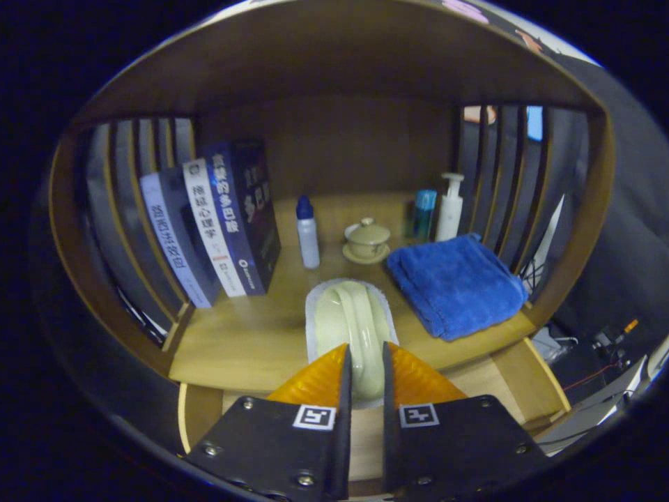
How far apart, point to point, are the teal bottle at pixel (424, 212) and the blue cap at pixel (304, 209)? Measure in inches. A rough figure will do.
About 8 in apart.
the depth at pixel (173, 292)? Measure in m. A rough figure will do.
I'd estimate 0.28 m.
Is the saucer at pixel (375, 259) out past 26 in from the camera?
nope
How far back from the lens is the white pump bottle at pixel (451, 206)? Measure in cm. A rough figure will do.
The camera is 39 cm from the white pump bottle at pixel (451, 206).
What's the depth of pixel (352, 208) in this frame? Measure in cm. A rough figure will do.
It's about 45 cm away.
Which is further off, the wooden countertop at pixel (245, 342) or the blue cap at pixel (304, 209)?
The farther one is the blue cap.
